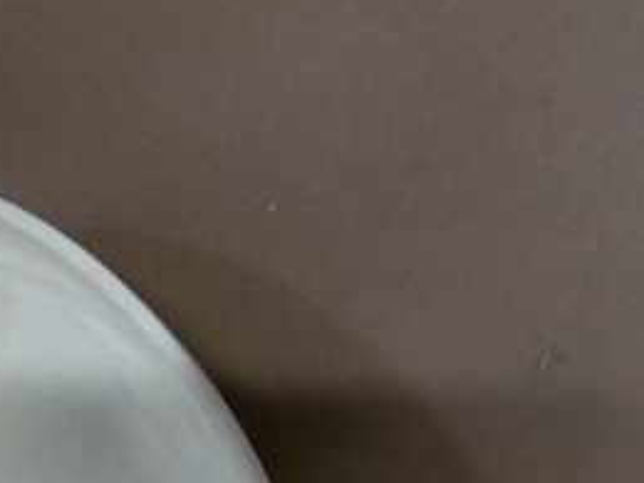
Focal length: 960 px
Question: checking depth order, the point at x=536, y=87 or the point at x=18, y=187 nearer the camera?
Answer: point at x=536, y=87

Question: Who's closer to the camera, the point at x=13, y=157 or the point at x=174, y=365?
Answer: point at x=174, y=365

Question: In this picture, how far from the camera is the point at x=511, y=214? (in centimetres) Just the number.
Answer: 18.2

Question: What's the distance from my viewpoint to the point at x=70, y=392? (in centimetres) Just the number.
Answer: 19.2

